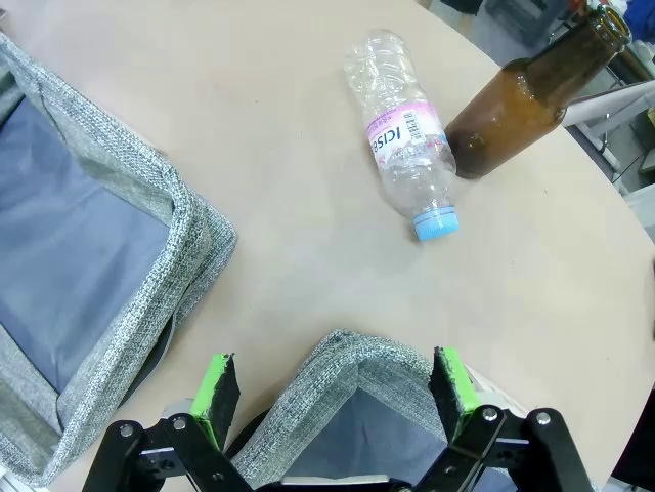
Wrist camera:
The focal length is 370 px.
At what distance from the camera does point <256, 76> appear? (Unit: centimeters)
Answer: Roughly 28.9 centimeters
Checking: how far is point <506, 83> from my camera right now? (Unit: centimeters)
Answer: Roughly 19.9 centimeters
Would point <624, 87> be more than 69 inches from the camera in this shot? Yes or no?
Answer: No
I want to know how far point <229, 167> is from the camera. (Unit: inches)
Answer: Roughly 10.8 inches
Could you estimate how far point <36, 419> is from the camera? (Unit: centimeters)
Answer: Roughly 19.6 centimeters
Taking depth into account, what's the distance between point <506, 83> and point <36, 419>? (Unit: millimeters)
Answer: Roughly 412 millimeters
